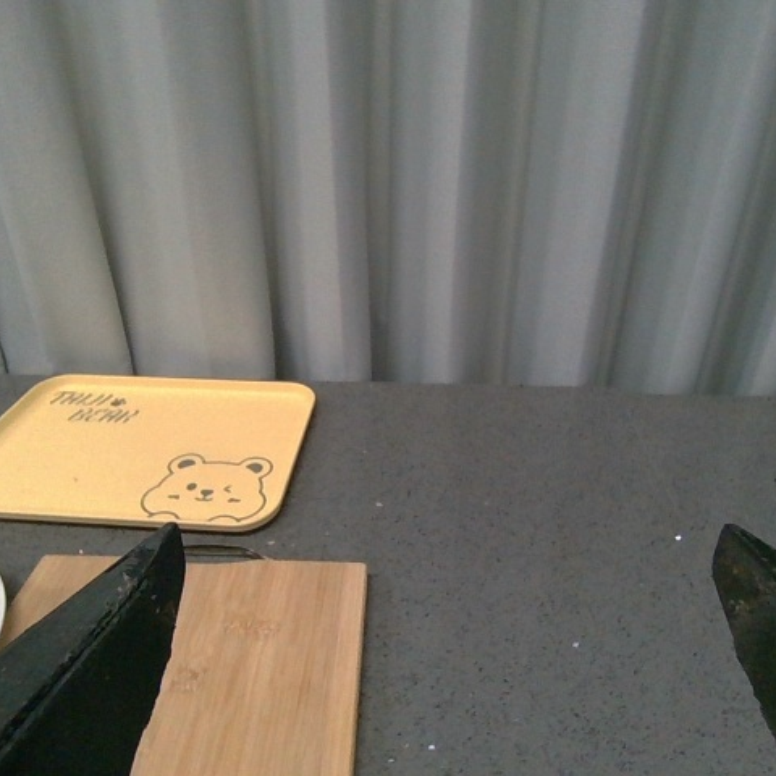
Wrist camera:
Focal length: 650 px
Question: What's the remaining forward stroke to the board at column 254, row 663?
Answer: around 18.3 cm

Question: quick check: the board left or right of the tool tip
Answer: left

Question: Determine the vertical component, in the gripper camera image, of the board's offset from the gripper's pointing line.
Answer: down by 27.1 cm

